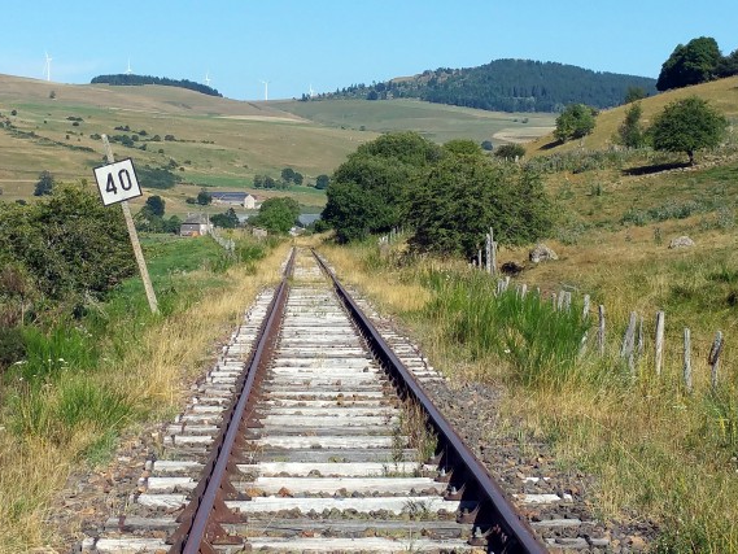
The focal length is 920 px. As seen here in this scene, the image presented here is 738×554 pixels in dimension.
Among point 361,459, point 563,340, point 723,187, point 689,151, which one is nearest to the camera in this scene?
point 361,459

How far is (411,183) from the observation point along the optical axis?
3397 cm

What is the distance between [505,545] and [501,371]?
578 cm

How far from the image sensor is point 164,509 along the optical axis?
5783 mm

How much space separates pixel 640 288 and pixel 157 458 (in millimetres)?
13939

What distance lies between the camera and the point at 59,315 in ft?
47.4

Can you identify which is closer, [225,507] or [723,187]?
[225,507]

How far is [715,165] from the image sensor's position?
6085cm

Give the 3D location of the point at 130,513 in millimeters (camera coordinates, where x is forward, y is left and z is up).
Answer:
(5709, 1482, -1466)

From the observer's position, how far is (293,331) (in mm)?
15309

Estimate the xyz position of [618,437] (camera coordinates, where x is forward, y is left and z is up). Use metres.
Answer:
(7.55, -2.03, -1.31)

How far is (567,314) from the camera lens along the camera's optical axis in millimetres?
11608

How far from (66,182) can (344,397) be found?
48.4 feet

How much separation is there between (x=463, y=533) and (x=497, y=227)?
21.4m

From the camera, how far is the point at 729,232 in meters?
31.9

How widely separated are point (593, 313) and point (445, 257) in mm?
9871

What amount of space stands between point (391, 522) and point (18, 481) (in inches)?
99.5

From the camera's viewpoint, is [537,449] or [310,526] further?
[537,449]

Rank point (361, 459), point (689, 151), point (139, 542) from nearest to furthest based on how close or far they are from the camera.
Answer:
point (139, 542), point (361, 459), point (689, 151)

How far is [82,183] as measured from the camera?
22.1 meters

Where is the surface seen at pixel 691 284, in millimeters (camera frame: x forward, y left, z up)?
(18522, -6434, -155)

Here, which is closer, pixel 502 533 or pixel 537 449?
pixel 502 533

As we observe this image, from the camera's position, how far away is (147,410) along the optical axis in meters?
8.77
